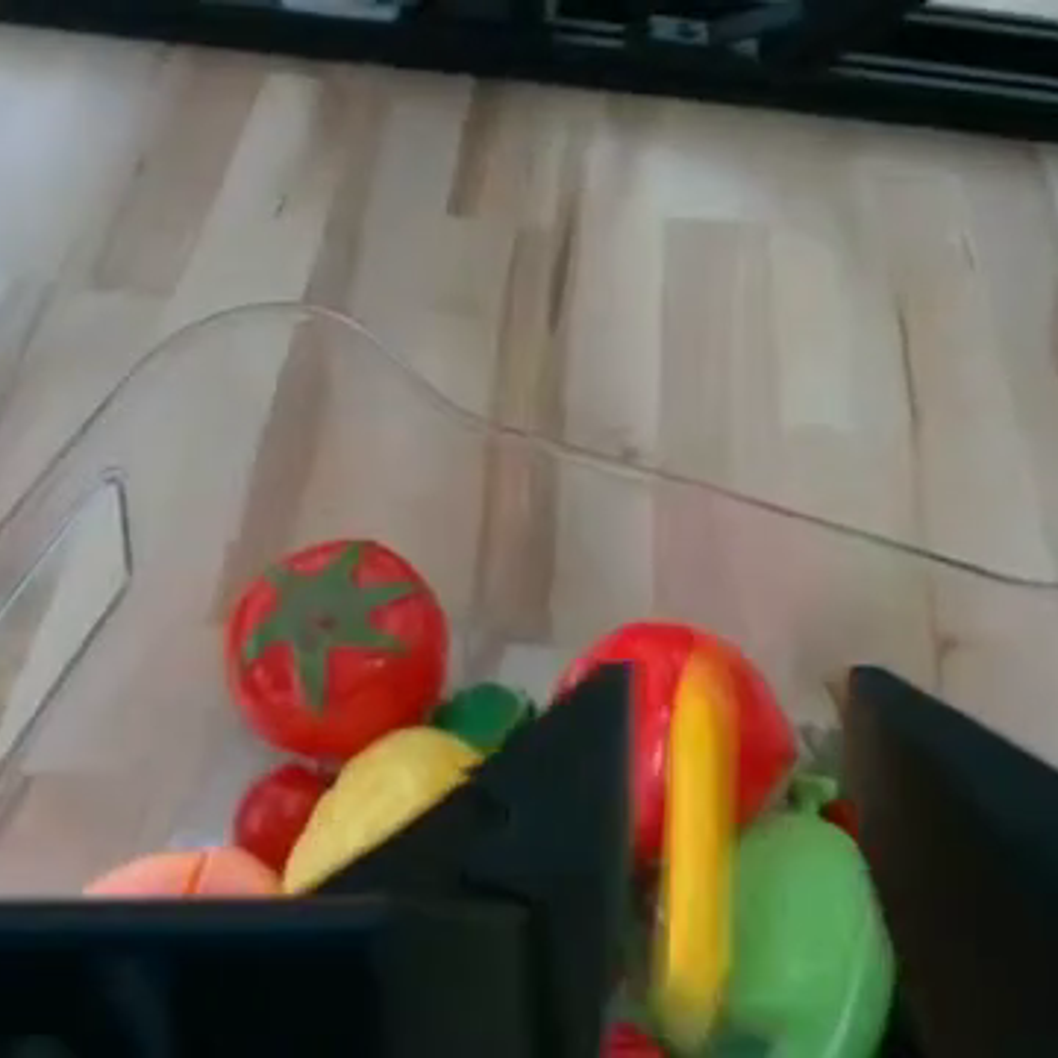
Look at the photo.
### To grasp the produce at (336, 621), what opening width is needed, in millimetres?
Roughly 51 millimetres.

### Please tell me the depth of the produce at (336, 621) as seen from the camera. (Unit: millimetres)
It's roughly 226 millimetres from the lens.

